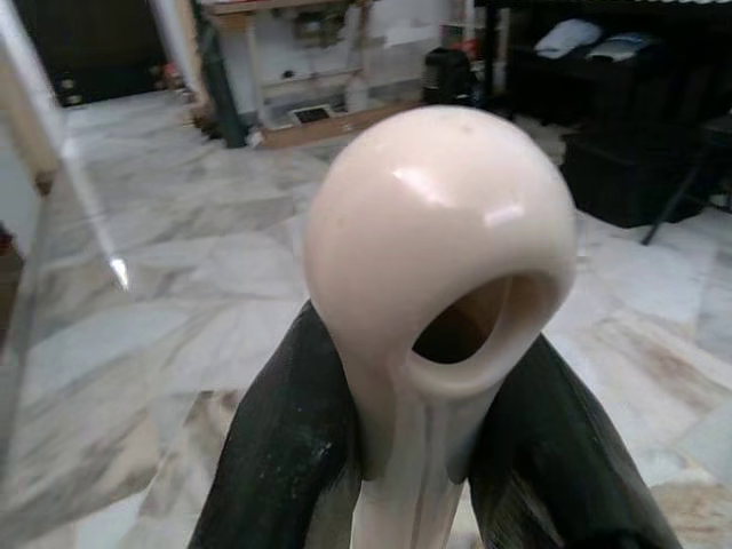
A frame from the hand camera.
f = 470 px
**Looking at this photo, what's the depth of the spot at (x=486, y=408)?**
67 millimeters

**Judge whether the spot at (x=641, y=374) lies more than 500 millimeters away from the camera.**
yes

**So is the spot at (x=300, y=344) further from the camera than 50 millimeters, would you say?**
yes

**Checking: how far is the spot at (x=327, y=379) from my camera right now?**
64 millimeters

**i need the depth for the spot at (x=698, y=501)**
873 millimeters

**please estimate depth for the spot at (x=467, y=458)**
75 millimeters

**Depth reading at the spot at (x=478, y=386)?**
60 millimeters

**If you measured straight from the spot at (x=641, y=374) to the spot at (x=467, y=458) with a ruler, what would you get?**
1236 millimeters

